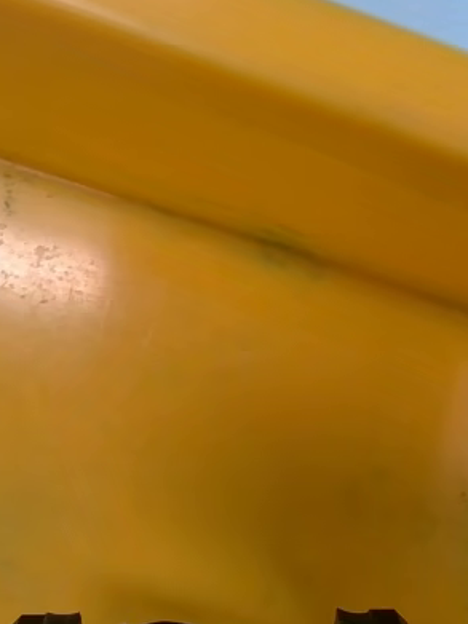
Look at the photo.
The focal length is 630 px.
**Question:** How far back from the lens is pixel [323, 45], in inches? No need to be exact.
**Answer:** 3 in

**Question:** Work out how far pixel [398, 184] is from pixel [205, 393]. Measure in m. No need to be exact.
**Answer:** 0.07 m

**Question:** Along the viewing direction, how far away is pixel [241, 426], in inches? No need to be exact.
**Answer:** 6 in

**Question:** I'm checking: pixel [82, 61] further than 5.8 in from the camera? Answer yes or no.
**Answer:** no

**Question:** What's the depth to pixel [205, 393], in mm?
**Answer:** 146 mm

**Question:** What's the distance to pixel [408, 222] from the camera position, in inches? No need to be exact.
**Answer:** 5 in

